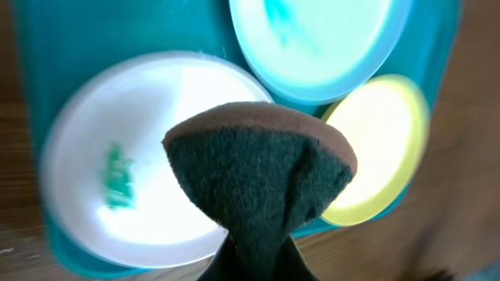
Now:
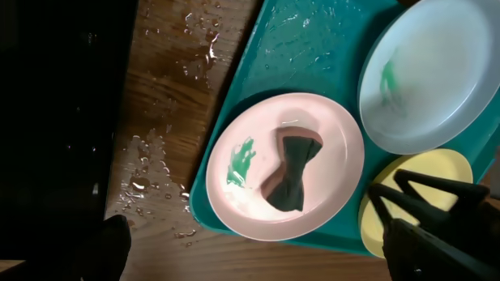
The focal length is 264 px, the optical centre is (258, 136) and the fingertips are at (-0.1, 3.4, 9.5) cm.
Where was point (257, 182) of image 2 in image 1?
[153, 194]
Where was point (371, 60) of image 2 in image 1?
out of view
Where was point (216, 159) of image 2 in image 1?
[73, 186]
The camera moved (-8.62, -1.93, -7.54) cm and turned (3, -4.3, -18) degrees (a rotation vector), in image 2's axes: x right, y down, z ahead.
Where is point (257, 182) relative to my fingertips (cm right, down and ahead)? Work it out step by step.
Same point in image 1: (153, 194)
Lens distortion: small
With the camera's turn undone = (153, 194) rotated by (-3, 4.3, 18) degrees = (160, 175)
Shift in x = 160 - 257 = -97 px
Pixels from centre = 160 - 258 = -98 px
Depth = (focal length * move right - pixels from centre * move ahead) / shift = (264 * (-8.62) - (-98) * (-7.54)) / (-97) = (-2275.68 - 738.92) / (-97) = -3014.6 / (-97) = 31.1 cm
Right of the camera = (x - centre x) * depth / focal length = (257 - 258) * 31.1 / 264 = -0.1 cm
Down from the camera = (y - centre y) * depth / focal length = (182 - 136) * 31.1 / 264 = 5.4 cm
From the fingertips = (right, down, depth) - fingertips = (-0.1, 5.4, 31.1) - (-0.1, 3.4, 9.5) = (0.0, 2.0, 21.6) cm
Between the fingers? no
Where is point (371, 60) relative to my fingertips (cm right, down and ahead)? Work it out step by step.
Same point in image 1: out of view, so can't triangulate
Depth by eye: about 27.1 cm
Right of the camera = (x - centre x) * depth / focal length = (371 - 258) * 27.1 / 264 = 11.6 cm
Down from the camera = (y - centre y) * depth / focal length = (60 - 136) * 27.1 / 264 = -7.8 cm
From the fingertips = (right, down, depth) - fingertips = (11.6, -7.8, 27.1) - (-0.1, 3.4, 9.5) = (11.7, -11.2, 17.6) cm
Between the fingers? no
